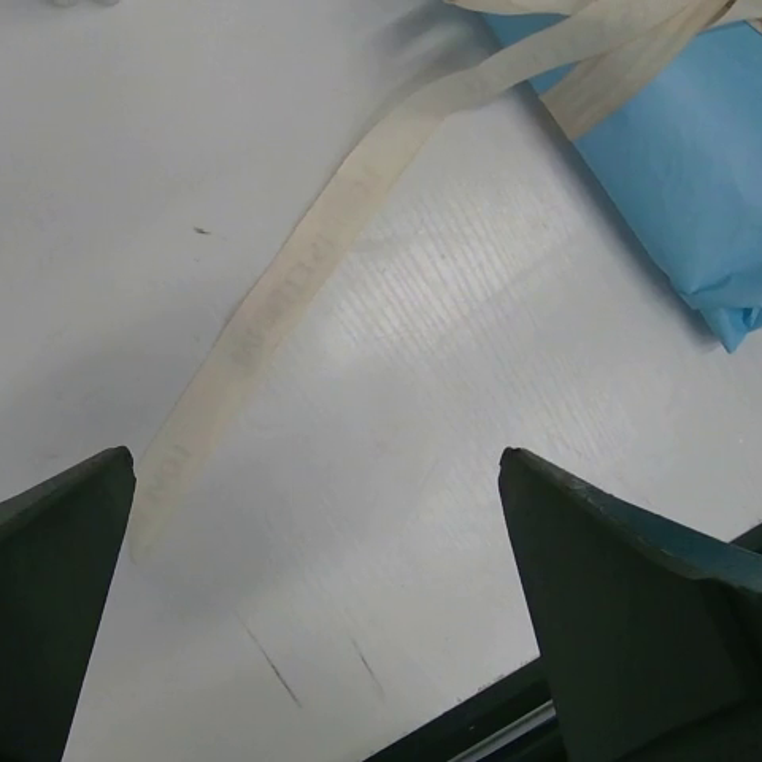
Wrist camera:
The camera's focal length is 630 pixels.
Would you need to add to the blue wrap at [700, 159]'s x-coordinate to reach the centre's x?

no

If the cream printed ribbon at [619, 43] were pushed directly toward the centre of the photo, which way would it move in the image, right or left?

left

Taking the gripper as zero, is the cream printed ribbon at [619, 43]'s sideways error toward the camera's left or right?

right

